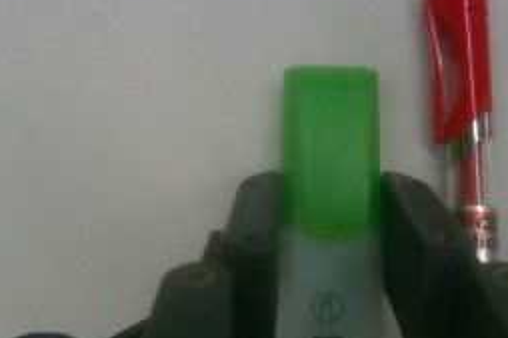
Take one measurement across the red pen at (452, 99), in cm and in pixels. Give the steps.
True size ≈ 1.4 cm
Edge pixels: (432, 101), (490, 97)
Size in the image = √((490 - 432)² + (101 - 97)²) = 58 px
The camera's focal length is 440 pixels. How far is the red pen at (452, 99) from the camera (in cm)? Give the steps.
Depth = focal length · true size / size in the image = 440 · 1.4 / 58 = 10.6 cm
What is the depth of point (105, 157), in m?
0.12
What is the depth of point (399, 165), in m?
0.12
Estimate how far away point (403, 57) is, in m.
0.12
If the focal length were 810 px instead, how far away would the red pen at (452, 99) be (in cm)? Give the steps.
Depth = focal length · true size / size in the image = 810 · 1.4 / 58 = 19.6 cm
